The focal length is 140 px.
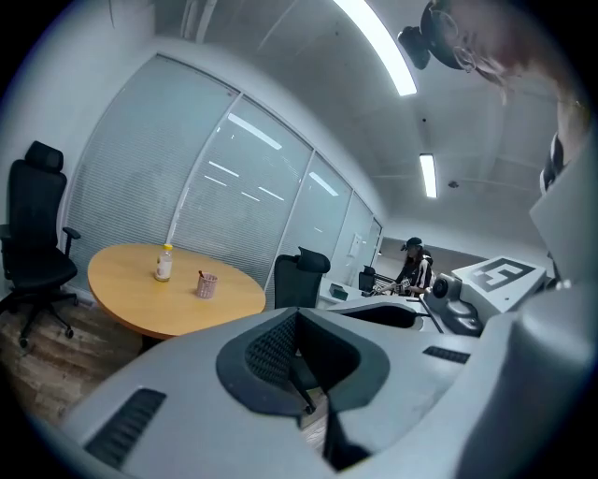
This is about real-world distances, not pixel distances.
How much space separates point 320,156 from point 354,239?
5.607 ft

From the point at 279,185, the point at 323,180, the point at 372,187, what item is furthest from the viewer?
the point at 372,187

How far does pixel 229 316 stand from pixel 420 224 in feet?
15.171

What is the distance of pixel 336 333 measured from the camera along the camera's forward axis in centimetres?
6.5

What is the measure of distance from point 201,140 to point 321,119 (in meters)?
1.684

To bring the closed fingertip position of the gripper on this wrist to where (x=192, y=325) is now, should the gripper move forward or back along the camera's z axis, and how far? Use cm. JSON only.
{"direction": "forward", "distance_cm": 25.6}

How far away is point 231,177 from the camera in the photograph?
120.8cm

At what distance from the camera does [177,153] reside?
2.836 ft

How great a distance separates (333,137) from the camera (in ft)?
6.247

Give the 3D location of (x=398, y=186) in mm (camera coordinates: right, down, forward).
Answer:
(2762, -1465, 3331)

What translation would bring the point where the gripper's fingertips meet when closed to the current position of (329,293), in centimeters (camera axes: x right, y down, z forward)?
(30.1, 50.6, 127.4)

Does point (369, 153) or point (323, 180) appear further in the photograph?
point (369, 153)

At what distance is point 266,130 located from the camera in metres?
1.294

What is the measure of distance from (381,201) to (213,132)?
147.17 inches

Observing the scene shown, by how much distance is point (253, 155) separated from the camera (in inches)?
50.60

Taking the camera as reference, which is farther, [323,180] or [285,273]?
[323,180]

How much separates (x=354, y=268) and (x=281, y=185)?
244.0 centimetres

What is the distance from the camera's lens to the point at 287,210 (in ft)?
5.469

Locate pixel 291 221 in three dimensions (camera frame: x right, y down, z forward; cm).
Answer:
(-9.1, -22.2, 173.4)

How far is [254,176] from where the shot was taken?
134.4cm

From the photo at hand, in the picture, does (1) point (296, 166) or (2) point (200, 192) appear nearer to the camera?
(2) point (200, 192)

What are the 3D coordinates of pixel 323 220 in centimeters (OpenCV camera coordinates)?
(36.7, -28.3, 208.8)

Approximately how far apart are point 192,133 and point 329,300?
6.430 ft

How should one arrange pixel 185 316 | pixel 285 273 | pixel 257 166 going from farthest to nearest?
1. pixel 257 166
2. pixel 285 273
3. pixel 185 316

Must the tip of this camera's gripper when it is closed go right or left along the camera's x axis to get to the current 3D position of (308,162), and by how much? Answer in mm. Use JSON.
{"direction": "right", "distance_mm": 116}

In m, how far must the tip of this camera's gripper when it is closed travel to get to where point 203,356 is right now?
0.083

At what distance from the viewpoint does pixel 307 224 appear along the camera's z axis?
190.6 cm
